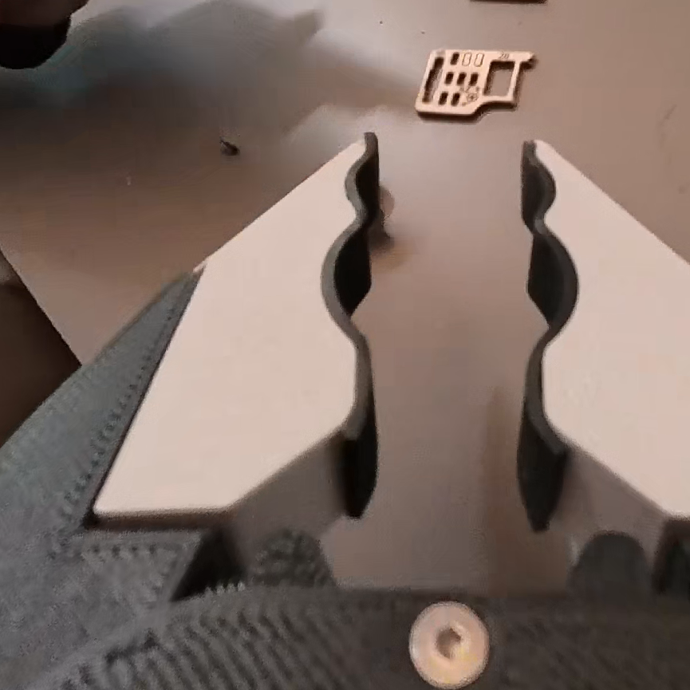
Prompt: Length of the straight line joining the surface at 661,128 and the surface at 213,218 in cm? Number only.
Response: 15.3

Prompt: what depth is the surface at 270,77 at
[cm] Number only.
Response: 24.2

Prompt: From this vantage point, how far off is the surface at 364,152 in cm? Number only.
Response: 11.8

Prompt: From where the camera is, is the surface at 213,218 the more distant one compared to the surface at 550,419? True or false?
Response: true

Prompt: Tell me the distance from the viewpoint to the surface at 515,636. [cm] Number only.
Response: 5.5

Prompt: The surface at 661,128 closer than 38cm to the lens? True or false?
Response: true

